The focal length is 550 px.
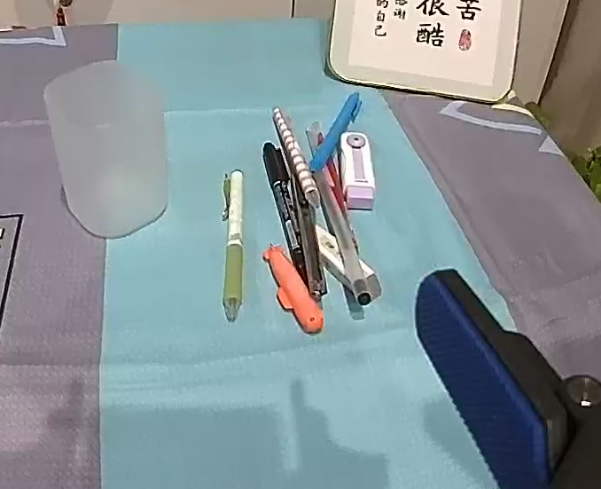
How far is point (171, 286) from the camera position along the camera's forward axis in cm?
32.9

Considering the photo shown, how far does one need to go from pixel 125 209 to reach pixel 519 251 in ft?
0.916

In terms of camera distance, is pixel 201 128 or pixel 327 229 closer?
pixel 327 229

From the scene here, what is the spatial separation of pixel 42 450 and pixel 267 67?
40.7cm

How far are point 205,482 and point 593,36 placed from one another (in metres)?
1.041

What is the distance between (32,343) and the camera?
28.4cm

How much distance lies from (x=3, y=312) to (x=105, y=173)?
0.353ft

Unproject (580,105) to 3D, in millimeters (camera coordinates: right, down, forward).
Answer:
(594, -250, 1004)

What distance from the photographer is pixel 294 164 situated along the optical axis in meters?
0.397

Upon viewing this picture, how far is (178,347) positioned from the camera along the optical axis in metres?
0.300

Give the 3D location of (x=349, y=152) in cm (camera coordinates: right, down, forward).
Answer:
(3.9, -7.0, 41.6)

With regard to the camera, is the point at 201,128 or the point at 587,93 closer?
the point at 201,128

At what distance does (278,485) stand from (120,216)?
19.4cm

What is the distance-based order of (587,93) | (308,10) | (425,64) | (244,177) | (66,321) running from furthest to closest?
(587,93) → (308,10) → (425,64) → (244,177) → (66,321)

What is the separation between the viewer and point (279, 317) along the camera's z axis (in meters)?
0.325

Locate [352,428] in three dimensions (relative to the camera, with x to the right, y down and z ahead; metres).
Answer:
(0.030, 0.099, 0.280)

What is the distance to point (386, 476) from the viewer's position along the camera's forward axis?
26.3cm

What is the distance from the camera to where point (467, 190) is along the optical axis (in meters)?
0.422

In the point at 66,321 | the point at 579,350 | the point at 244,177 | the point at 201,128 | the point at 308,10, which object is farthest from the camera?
the point at 308,10

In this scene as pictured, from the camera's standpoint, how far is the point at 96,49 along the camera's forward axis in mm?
512

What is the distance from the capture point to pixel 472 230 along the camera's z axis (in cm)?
39.1

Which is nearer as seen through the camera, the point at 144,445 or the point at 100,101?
the point at 144,445

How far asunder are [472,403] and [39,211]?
1.109ft
